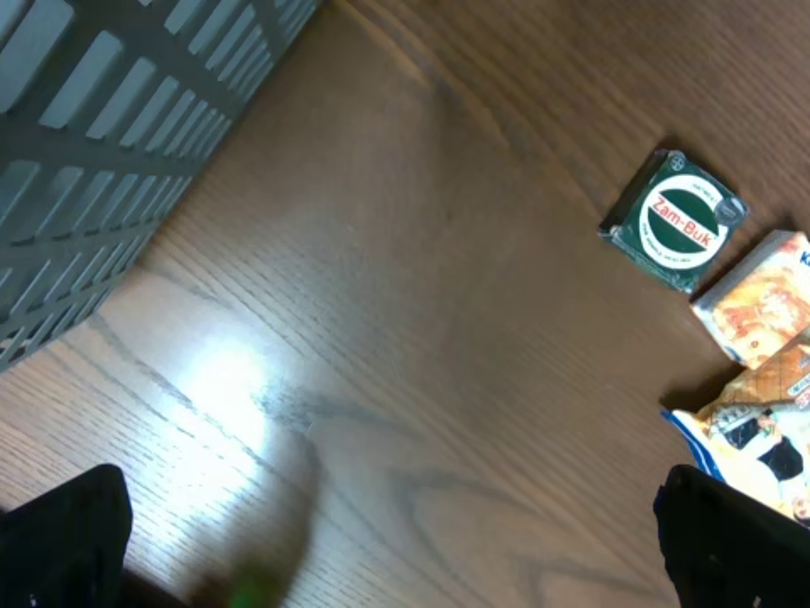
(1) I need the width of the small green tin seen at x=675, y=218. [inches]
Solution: 2.6 inches.
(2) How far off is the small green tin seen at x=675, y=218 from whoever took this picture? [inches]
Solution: 12.8 inches.
